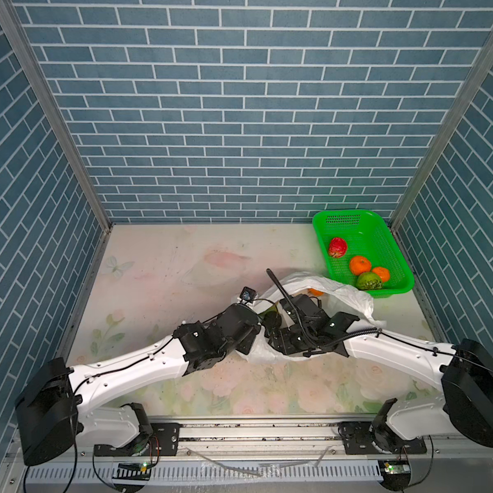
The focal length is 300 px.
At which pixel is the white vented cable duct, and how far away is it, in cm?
(268, 473), 71.3 cm
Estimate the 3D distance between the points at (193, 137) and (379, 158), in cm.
64.3
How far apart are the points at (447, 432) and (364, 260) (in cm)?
61.1
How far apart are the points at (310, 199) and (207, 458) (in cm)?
91.4
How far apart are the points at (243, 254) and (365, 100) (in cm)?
63.8
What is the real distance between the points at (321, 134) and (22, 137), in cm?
86.5
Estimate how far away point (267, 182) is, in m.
1.127
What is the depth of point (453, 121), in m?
0.931
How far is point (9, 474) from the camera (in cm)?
70.7
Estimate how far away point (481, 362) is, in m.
0.452
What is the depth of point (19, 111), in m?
0.800
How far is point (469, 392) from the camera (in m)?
0.425
